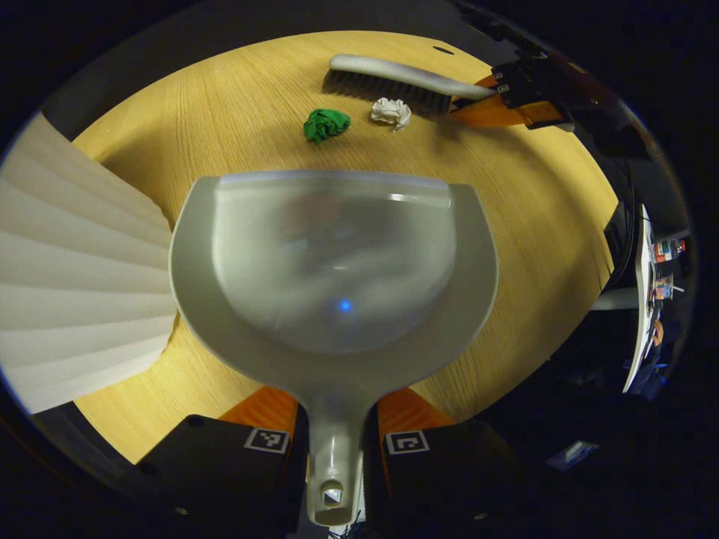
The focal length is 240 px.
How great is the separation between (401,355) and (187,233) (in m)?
0.15

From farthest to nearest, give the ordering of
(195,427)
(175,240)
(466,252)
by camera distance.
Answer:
(466,252) → (175,240) → (195,427)

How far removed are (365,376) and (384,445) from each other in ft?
0.17

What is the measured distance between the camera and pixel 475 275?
13.8 centimetres

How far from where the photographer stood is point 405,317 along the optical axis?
0.15 m

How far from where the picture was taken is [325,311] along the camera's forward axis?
14.9 centimetres

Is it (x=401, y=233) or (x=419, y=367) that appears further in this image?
(x=401, y=233)

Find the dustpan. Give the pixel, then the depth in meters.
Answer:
[335, 263], 0.158 meters

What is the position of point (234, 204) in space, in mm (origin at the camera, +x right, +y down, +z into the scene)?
(-86, -53, 146)

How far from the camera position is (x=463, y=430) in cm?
6.4

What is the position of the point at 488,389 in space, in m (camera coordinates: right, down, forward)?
(0.149, 0.149, 0.208)

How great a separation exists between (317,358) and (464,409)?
0.20 m

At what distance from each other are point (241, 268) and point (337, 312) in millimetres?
73

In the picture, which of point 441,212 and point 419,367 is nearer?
point 419,367

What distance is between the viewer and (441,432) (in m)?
0.07

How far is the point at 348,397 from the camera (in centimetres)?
9.7

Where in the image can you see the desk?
(529, 210)

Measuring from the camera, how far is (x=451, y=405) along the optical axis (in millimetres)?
201

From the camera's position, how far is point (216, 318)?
119mm
